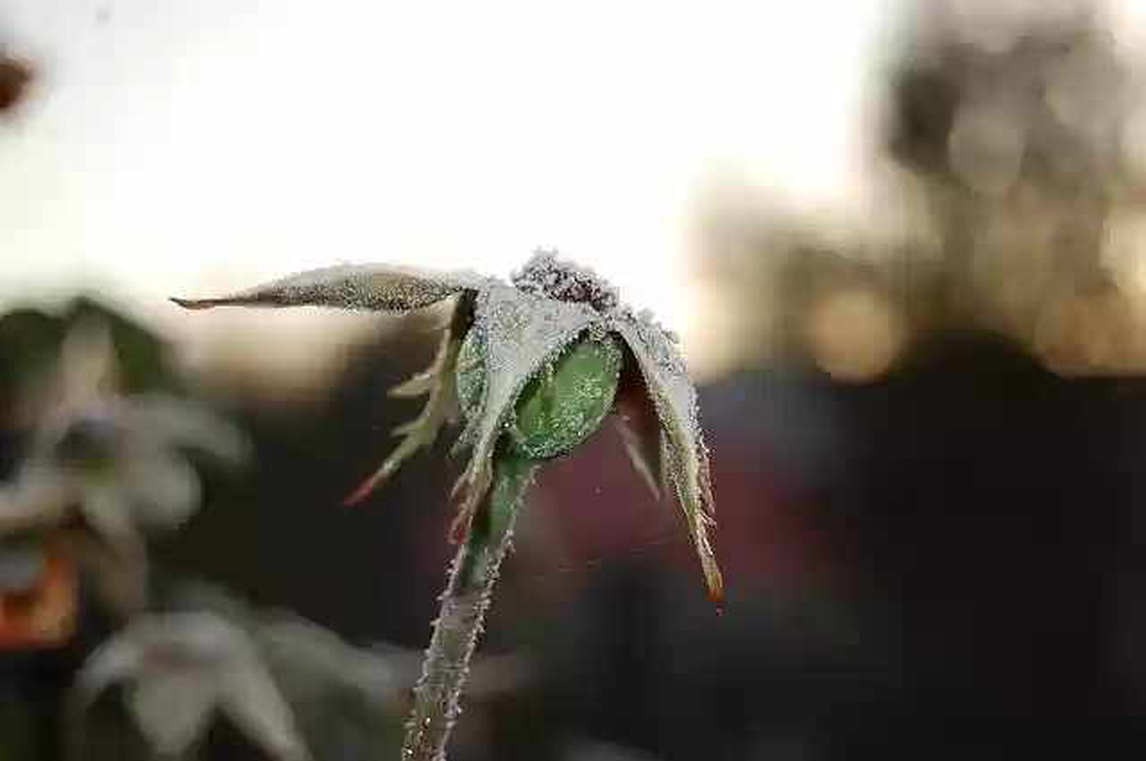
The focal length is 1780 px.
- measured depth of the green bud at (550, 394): 13.1 cm
